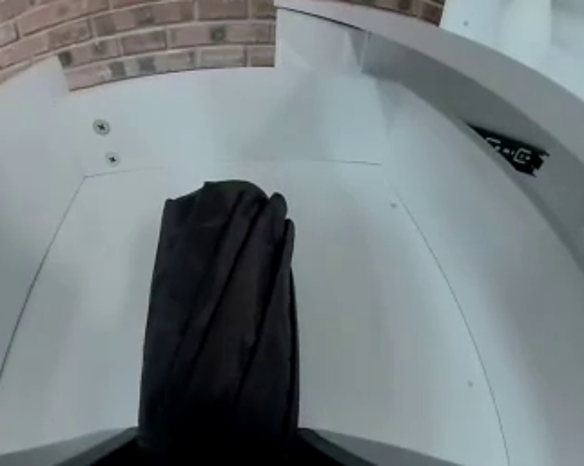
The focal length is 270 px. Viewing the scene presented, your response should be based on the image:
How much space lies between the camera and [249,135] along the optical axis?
613 millimetres

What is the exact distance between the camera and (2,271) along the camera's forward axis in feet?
0.83

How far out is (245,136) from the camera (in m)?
0.61

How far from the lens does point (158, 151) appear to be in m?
0.59

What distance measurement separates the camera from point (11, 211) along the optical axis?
0.30 metres

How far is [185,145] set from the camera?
598 millimetres
